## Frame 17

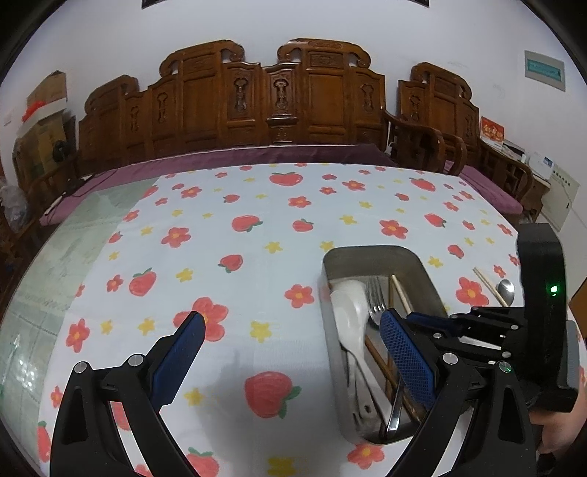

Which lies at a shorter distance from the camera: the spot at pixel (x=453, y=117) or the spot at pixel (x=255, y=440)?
the spot at pixel (x=255, y=440)
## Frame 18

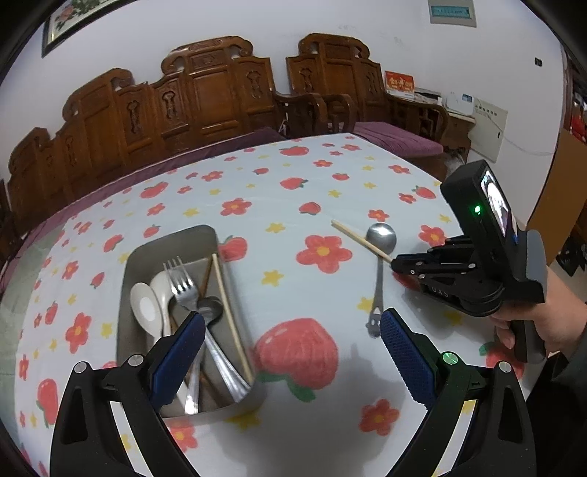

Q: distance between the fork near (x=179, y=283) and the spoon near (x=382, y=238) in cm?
around 25.2 cm
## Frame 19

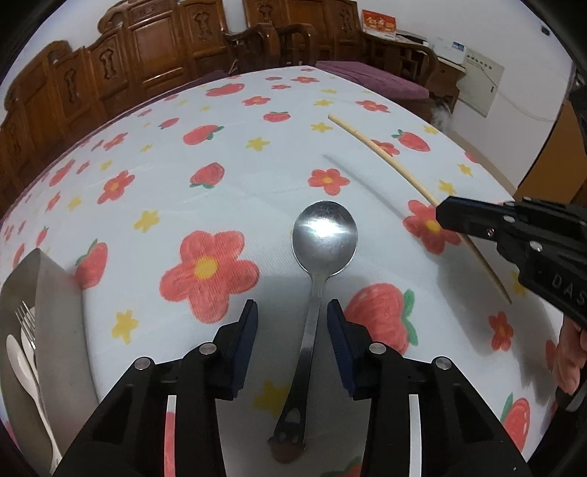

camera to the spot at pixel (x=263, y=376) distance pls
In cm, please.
around 10.9 cm
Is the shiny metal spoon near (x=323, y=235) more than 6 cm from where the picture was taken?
yes
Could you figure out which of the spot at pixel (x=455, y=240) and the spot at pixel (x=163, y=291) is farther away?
the spot at pixel (x=455, y=240)
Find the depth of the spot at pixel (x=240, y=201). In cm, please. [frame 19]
around 17.6 cm
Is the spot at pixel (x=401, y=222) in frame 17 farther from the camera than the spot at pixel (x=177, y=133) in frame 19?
yes
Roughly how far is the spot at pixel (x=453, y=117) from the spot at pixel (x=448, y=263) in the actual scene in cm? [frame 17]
around 140.1 cm
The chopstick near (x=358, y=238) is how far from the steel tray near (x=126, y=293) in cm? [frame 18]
around 29.7 cm
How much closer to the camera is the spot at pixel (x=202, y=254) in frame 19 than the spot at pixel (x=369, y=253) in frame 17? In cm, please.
11.6 cm
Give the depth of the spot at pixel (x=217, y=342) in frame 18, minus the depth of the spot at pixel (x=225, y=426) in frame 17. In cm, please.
5.1 cm
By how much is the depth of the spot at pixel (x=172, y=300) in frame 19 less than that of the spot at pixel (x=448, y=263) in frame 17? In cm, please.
18.2 cm
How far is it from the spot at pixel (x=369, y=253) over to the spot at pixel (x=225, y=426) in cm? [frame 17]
around 24.8 cm
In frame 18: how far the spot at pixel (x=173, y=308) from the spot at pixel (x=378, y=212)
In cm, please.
around 32.9 cm
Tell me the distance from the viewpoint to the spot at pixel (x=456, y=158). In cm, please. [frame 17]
around 67.6 cm
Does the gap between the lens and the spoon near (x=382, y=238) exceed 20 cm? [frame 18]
yes
